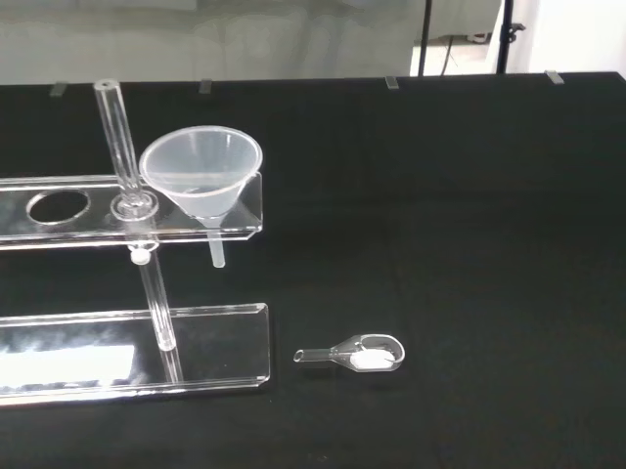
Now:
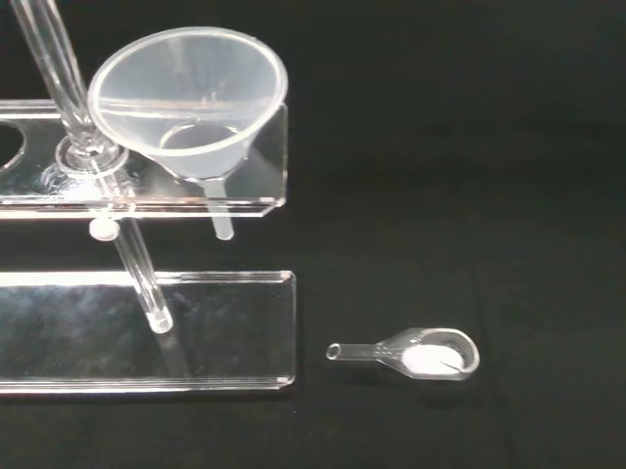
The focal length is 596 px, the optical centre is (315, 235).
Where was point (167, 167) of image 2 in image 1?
[184, 209]
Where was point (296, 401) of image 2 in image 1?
[272, 394]
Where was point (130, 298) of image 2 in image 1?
[144, 327]
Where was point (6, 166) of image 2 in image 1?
[76, 216]
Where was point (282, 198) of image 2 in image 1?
[261, 226]
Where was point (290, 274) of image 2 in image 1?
[264, 305]
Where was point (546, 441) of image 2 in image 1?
[455, 411]
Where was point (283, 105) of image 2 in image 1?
[259, 173]
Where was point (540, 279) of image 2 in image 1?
[450, 303]
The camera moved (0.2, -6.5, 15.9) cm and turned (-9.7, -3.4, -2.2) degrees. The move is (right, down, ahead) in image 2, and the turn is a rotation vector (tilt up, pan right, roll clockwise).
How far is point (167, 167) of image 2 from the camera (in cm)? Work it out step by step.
In image 1: (184, 209)
Lens distortion: small
Corrected for the turn = (184, 209) rotated by (9.7, 3.4, 2.2) degrees = (221, 103)
Disparity in y = 103 - 167 = -64 px
Pixels from centre = 103 - 235 = -132 px
Depth = (focal length · move down - pixels from centre · move ahead) / disparity = (596 · (-6.5) - (-132) · 15.9) / (-64) = (-3874 - (-2098.8)) / (-64) = -1775.2 / (-64) = 27.7 cm
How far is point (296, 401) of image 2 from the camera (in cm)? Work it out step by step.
In image 1: (272, 394)
Lens distortion: small
Corrected for the turn = (272, 394) rotated by (9.7, 3.4, 2.2) degrees = (304, 288)
Disparity in y = 288 - 401 = -113 px
Pixels from centre = 288 - 235 = 53 px
Depth = (focal length · move down - pixels from centre · move ahead) / disparity = (596 · (-6.5) - 53 · 15.9) / (-113) = (-3874 - 842.7) / (-113) = -4716.7 / (-113) = 41.7 cm
